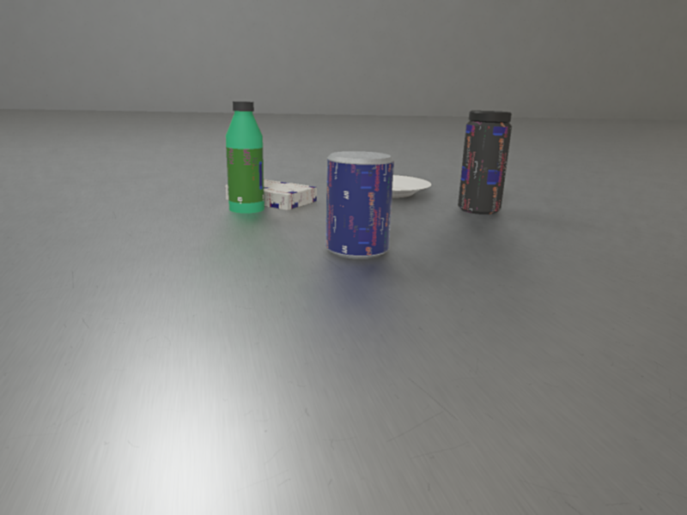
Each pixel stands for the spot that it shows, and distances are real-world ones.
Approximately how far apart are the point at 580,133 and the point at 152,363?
8.666 ft

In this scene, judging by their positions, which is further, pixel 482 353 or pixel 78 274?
pixel 78 274

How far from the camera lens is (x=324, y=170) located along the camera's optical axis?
114.7cm

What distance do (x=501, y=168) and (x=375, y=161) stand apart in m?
0.31

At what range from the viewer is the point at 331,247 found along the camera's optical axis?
1.850 feet

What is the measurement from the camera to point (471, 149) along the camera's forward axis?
75.2 cm

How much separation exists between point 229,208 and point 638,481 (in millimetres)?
623

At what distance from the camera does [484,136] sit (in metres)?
0.73

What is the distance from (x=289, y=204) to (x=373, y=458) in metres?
0.55

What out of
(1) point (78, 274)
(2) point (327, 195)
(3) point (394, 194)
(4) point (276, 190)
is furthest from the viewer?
(3) point (394, 194)

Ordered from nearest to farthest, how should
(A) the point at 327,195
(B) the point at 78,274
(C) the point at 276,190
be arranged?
(B) the point at 78,274 < (A) the point at 327,195 < (C) the point at 276,190

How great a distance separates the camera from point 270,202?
0.78 metres

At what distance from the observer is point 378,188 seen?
0.53 m

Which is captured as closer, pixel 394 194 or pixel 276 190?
pixel 276 190

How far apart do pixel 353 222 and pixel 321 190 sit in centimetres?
39.0

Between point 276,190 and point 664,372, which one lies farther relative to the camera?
point 276,190

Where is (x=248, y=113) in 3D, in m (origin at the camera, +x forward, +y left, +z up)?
(0.711, 0.135, 0.204)

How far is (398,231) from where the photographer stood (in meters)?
0.67

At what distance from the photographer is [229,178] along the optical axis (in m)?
0.73

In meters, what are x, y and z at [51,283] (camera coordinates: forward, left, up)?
(0.463, 0.270, -0.024)

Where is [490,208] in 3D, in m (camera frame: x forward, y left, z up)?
(0.768, -0.226, 0.076)

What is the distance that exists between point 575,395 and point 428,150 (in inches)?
53.17

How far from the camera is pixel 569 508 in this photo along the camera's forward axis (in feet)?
0.75
